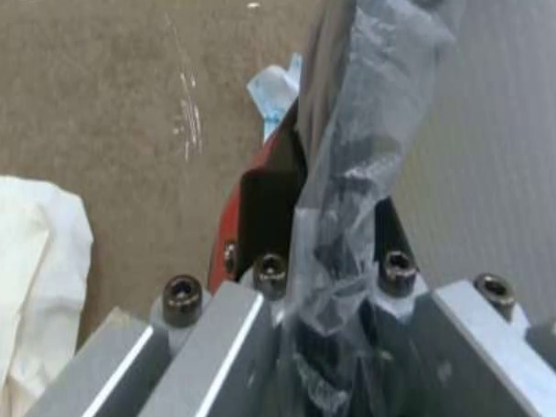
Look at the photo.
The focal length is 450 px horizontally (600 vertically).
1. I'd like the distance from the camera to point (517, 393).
Approx. 6.9 cm.
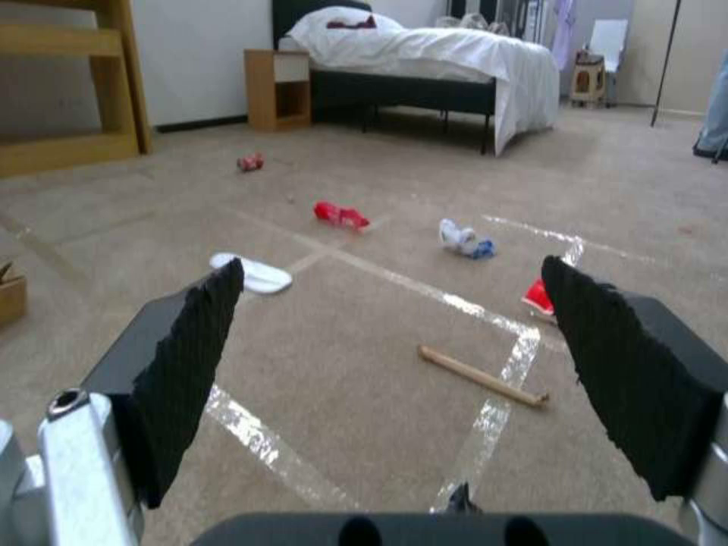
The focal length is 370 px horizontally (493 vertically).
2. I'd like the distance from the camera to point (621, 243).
Approx. 128.9 cm.
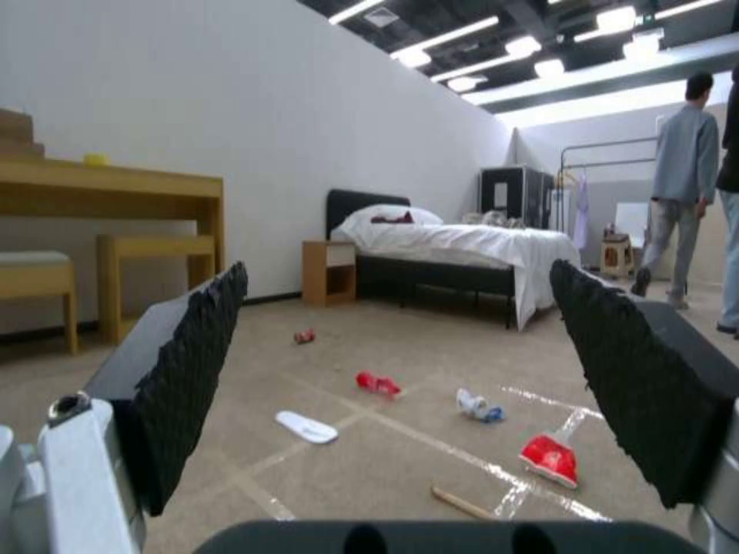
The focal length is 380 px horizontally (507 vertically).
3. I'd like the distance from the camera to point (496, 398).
Approx. 160.5 cm.
